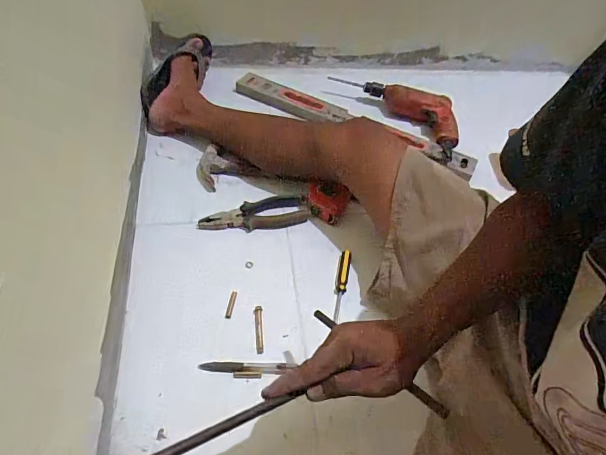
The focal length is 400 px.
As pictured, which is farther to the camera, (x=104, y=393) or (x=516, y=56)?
(x=516, y=56)

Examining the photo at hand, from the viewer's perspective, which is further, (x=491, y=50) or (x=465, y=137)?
(x=465, y=137)

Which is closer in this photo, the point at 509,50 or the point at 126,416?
the point at 126,416

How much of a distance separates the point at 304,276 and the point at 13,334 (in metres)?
0.55

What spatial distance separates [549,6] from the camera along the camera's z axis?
3.358 ft

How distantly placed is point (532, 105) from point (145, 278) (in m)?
1.20

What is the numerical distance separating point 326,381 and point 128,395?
0.29 meters

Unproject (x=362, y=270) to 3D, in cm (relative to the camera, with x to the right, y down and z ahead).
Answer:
(9.9, 7.0, 65.5)

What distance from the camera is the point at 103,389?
51.2 cm

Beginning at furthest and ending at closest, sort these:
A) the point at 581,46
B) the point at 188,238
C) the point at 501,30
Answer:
the point at 581,46 → the point at 501,30 → the point at 188,238

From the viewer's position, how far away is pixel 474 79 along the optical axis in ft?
3.69

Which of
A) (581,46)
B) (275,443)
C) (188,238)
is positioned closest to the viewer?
(275,443)

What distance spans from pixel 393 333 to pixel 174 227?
44.2 centimetres

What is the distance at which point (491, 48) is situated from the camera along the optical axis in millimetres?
1082

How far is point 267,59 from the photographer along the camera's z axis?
0.96 metres

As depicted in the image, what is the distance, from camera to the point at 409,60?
1.06m

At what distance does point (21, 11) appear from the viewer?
2.557 ft

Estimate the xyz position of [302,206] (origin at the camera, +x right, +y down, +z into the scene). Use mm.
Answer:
(-1, -37, 700)

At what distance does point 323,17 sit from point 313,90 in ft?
0.58

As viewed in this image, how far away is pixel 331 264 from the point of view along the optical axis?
26.23 inches

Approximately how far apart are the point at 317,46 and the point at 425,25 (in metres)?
0.27

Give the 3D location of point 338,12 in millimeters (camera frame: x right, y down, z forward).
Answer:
(72, -442, 815)

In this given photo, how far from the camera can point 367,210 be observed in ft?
2.30
